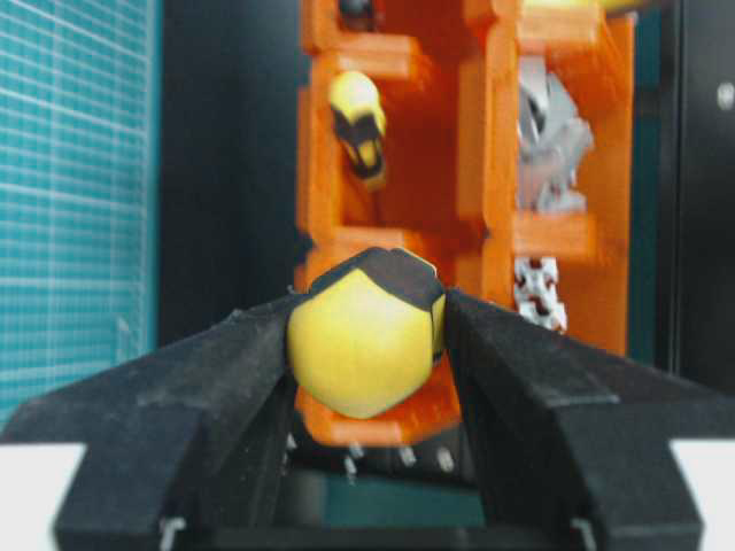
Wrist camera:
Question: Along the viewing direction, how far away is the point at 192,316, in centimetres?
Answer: 53.8 cm.

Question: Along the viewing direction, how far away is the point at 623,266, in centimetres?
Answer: 45.9 cm.

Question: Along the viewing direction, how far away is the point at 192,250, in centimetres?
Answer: 53.5 cm.

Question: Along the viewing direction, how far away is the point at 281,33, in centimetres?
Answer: 64.5 cm.

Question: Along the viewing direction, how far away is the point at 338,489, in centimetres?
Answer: 55.8 cm.

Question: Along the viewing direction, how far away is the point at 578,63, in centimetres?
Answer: 40.6 cm.

